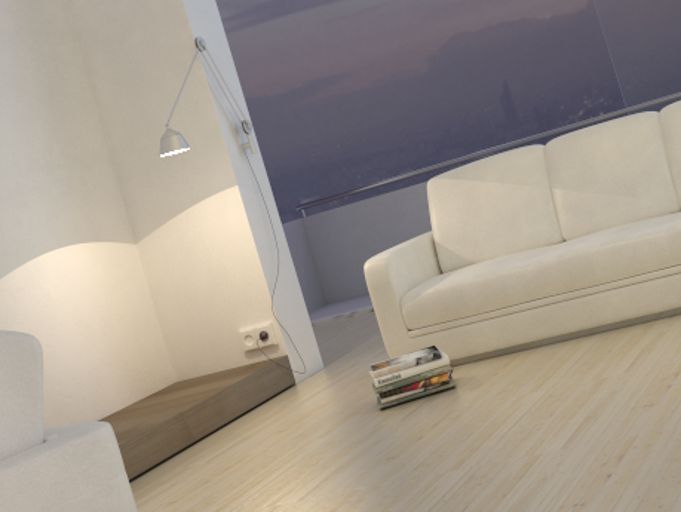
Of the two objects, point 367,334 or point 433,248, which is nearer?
point 433,248

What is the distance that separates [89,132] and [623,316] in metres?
3.09

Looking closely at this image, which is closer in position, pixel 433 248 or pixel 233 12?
pixel 433 248

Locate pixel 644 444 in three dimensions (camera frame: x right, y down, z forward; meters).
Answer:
(0.84, 0.52, 3.66)

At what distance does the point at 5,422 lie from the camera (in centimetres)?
282

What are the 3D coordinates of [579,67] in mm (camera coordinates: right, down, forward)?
(2638, -2077, 14346)

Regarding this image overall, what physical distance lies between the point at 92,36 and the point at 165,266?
4.30 feet

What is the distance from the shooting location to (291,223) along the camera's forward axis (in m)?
10.7

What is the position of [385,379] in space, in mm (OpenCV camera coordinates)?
(182, 497, 5412)

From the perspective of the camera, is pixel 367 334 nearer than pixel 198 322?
No

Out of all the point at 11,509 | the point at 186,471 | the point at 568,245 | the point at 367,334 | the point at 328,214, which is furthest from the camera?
the point at 328,214

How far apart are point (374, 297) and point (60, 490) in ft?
11.3

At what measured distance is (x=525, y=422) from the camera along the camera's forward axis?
440 cm

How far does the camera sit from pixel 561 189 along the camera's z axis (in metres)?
6.24

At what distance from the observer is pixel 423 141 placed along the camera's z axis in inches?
546

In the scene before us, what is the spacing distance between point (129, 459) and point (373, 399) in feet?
3.46

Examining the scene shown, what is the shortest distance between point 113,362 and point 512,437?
10.1 feet

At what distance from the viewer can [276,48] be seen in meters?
13.5

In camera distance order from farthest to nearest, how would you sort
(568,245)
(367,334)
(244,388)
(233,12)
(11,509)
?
(233,12) > (367,334) > (244,388) > (568,245) > (11,509)

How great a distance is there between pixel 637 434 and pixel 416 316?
2267mm

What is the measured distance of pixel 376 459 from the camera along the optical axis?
454 cm

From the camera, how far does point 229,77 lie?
7104 millimetres

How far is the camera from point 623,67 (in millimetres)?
8563
